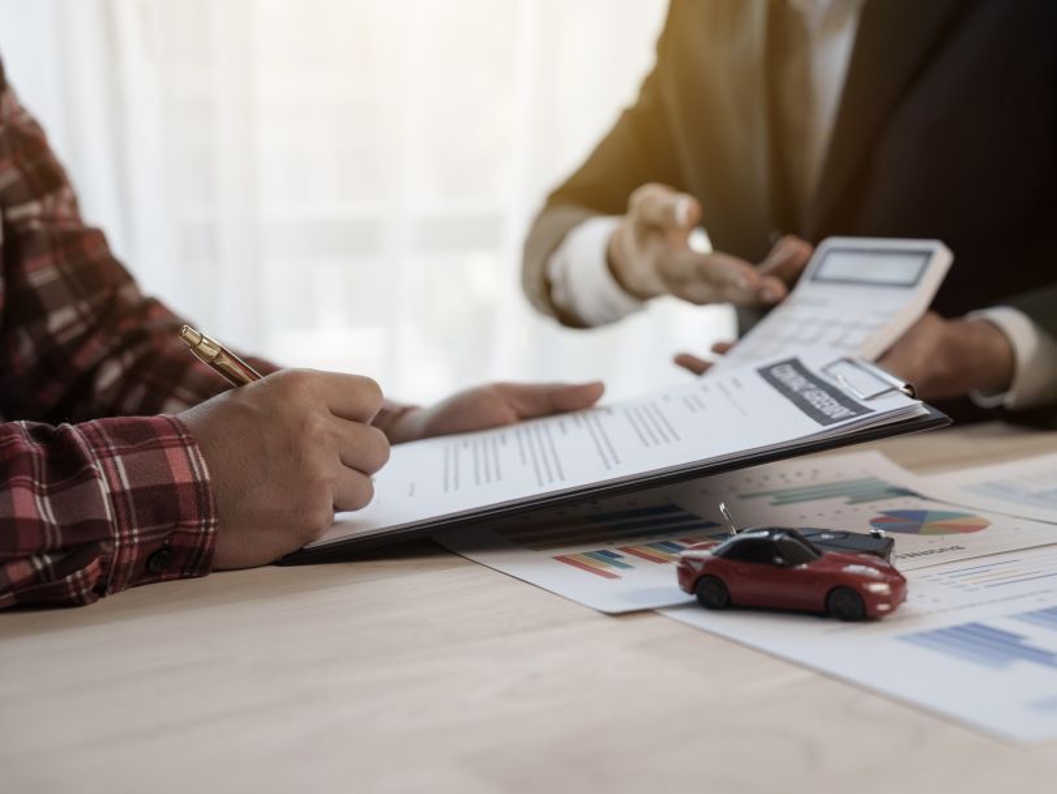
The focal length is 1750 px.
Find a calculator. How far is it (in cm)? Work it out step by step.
Position in the image: (848, 301)
Edge pixels: (713, 368), (950, 254)
Size in pixels = sqrt((950 - 713)^2 + (368 - 254)^2) = 263 px
Real size: about 15.3 cm
Distance from the camera = focal length * real size / size in pixels = 1750 * 15.3 / 263 = 101.8 cm
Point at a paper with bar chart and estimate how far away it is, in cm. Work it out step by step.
Position in the image: (594, 550)
Edge pixels: (445, 545), (724, 534)
Size in pixels = sqrt((724 - 445)^2 + (545 - 534)^2) = 279 px
Real size: about 12.2 cm
Distance from the camera = focal length * real size / size in pixels = 1750 * 12.2 / 279 = 76.5 cm
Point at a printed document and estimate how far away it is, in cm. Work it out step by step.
Position in the image: (616, 447)
Edge pixels: (308, 546), (914, 400)
Size in pixels = sqrt((914 - 308)^2 + (546 - 400)^2) = 623 px
Real size: about 28.5 cm
Distance from the camera = focal length * real size / size in pixels = 1750 * 28.5 / 623 = 80.1 cm
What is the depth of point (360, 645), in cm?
64.5
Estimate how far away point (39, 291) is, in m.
0.990
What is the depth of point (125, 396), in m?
0.988
